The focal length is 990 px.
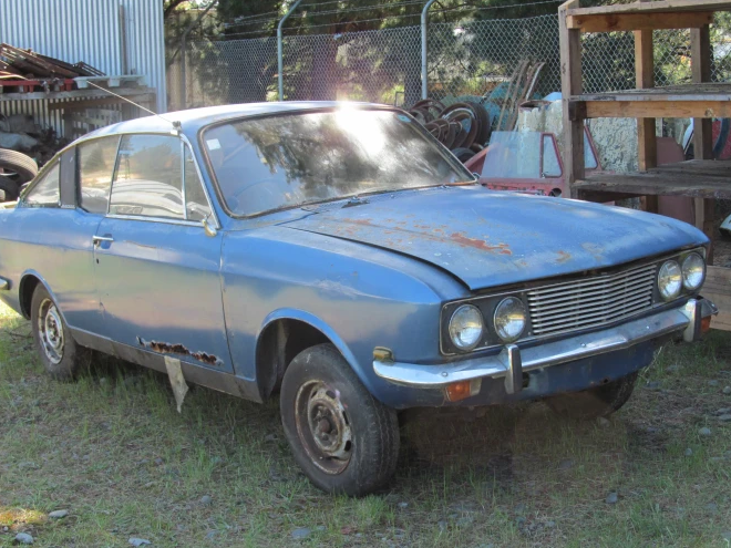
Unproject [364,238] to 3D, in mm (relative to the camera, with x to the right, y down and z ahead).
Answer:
(-2, -150, 4174)

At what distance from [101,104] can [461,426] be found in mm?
15364

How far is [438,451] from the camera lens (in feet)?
15.9

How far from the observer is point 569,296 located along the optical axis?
402cm

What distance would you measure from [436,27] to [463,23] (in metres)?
0.71

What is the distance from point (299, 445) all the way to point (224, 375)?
0.55m

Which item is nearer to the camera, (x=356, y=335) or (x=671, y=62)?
(x=356, y=335)

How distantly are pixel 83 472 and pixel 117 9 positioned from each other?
52.8ft

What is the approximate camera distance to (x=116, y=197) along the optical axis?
5.50m

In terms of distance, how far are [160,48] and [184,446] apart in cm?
1569

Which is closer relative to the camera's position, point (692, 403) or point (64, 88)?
point (692, 403)

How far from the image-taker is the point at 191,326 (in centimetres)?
482

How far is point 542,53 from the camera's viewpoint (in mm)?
13484

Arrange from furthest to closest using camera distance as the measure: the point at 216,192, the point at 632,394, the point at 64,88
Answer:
the point at 64,88 → the point at 632,394 → the point at 216,192

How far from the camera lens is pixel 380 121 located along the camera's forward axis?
5476 millimetres

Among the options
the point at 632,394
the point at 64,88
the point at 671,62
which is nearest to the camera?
the point at 632,394

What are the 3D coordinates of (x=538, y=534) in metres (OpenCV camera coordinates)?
(0.69, 1.04, 3.94)

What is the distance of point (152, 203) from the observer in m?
5.20

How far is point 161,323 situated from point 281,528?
4.56 feet

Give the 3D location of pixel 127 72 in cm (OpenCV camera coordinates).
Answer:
(-471, -400, 1949)

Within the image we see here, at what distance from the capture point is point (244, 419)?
546cm

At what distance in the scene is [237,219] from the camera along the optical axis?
4650 millimetres

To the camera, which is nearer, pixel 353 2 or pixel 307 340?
pixel 307 340
